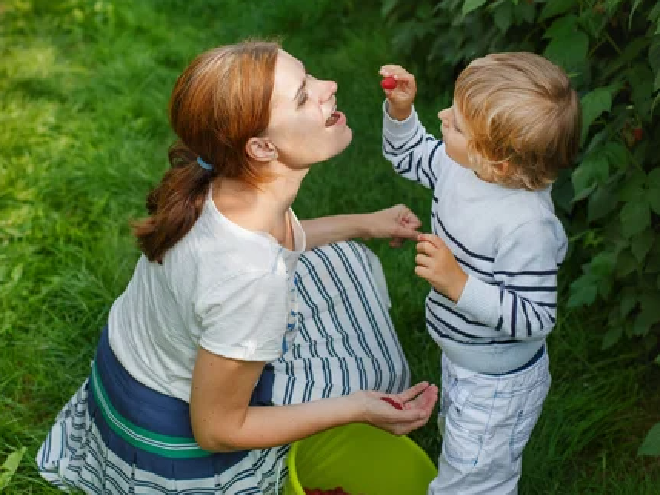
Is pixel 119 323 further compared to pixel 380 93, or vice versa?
pixel 380 93

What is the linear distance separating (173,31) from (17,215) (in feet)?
4.91

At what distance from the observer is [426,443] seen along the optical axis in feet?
8.90

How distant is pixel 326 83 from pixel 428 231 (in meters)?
1.18

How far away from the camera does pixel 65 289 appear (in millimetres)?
3180

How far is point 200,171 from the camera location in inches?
85.6

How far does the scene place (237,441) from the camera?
7.14ft

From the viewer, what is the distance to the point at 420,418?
220 centimetres

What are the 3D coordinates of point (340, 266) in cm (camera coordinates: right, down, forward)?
(3, 5, 266)

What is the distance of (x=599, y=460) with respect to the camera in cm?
268

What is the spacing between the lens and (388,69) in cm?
226

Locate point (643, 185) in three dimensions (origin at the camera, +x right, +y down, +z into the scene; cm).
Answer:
(75, -15, 250)

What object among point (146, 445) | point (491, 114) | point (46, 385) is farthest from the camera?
point (46, 385)

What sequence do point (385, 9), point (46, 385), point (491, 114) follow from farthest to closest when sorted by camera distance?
point (385, 9) > point (46, 385) > point (491, 114)

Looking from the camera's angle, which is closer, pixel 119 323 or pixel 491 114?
pixel 491 114

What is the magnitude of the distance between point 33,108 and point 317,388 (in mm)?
2184

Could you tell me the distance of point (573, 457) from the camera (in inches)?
105

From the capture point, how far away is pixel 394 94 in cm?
225

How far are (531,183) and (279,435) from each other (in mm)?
740

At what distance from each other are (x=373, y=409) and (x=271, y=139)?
0.61m

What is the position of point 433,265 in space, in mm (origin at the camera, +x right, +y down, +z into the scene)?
(195, 33, 1979)

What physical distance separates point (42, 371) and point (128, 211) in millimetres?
794
